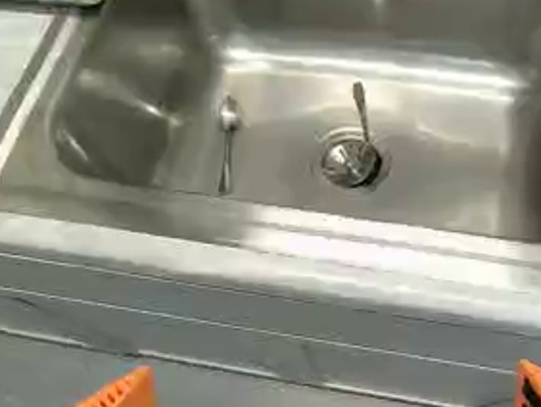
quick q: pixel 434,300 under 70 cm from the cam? Yes.
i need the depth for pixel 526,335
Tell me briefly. The depth is 34.4 cm.
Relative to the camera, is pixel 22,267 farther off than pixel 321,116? No.
